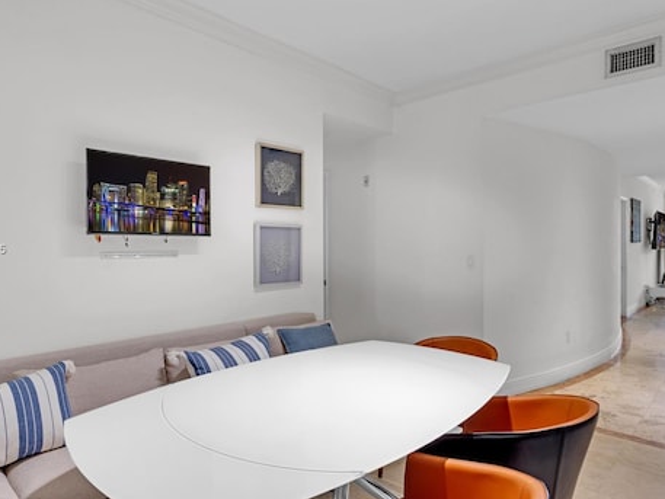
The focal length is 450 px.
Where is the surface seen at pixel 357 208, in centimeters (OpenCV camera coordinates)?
(23, -41, 463)

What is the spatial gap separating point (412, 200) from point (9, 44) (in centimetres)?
325

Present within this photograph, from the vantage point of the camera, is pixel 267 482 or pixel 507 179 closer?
pixel 267 482

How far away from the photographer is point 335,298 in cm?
477

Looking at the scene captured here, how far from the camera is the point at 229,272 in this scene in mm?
2969

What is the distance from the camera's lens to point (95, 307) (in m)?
2.28

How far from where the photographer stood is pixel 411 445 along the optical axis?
133 cm

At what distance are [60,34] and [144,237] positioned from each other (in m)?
1.12

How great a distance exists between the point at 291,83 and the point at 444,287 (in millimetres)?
2162

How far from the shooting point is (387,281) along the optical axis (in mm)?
4413

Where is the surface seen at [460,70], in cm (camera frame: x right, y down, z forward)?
(101, -143, 374)

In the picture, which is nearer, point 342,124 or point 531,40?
point 531,40

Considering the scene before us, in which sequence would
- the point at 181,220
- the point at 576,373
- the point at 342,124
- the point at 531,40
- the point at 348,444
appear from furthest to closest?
the point at 576,373 → the point at 342,124 → the point at 531,40 → the point at 181,220 → the point at 348,444

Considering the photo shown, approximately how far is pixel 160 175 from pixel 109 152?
303 mm

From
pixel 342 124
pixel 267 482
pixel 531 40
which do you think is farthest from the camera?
pixel 342 124

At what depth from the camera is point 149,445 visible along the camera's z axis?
1.26m

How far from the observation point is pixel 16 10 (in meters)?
2.00

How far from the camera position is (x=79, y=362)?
6.89ft

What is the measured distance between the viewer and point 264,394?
1726 mm

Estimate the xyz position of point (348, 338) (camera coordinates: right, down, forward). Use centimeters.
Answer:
(15, 92, 469)

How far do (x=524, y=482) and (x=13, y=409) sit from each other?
5.85 ft

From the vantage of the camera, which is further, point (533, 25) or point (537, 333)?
point (537, 333)

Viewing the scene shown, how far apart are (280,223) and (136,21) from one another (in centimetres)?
157
